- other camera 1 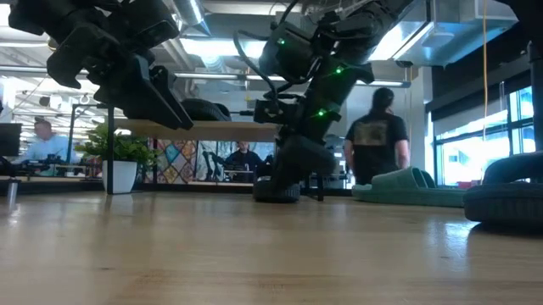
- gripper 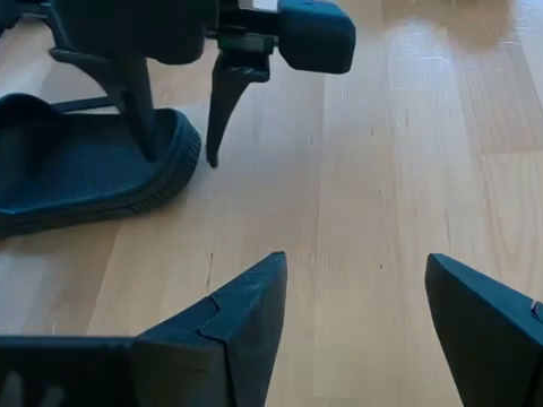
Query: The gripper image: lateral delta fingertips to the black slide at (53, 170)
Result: Left 20.8 centimeters.
